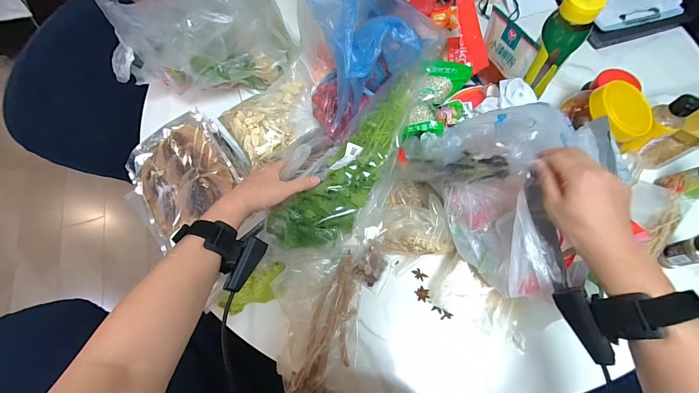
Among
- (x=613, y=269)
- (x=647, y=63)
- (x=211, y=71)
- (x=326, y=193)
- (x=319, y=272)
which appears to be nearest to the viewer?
(x=613, y=269)

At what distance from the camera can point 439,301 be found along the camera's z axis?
48.9 cm

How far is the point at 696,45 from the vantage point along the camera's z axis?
74.6 cm

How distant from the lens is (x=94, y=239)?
58.72 inches

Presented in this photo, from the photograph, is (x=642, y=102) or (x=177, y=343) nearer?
(x=177, y=343)

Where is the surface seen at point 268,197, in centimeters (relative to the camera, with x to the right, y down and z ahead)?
(-10.7, 0.2, 41.0)

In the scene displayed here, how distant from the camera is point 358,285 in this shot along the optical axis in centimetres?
53.7

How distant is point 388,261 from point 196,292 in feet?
1.075

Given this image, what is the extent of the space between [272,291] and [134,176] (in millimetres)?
388

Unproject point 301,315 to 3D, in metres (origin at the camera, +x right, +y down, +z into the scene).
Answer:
(-0.075, 0.189, 0.492)

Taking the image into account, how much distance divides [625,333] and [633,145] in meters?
0.401

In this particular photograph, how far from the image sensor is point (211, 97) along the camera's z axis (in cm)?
76.2

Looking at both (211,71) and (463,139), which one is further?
(211,71)

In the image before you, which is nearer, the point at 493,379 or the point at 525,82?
the point at 493,379

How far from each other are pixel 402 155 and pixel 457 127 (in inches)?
3.83

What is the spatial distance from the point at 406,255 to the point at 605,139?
1.079 ft

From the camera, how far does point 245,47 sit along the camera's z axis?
612 millimetres

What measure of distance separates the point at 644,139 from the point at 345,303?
565 mm

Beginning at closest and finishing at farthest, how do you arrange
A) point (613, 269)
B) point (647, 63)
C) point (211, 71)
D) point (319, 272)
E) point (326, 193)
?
point (613, 269) → point (326, 193) → point (319, 272) → point (211, 71) → point (647, 63)

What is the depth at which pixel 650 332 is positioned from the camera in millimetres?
249

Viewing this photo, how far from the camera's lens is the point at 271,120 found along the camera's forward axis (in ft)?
2.061

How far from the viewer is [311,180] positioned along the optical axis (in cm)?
44.6

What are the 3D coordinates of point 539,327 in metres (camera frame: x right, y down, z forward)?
(0.292, 0.202, 0.478)
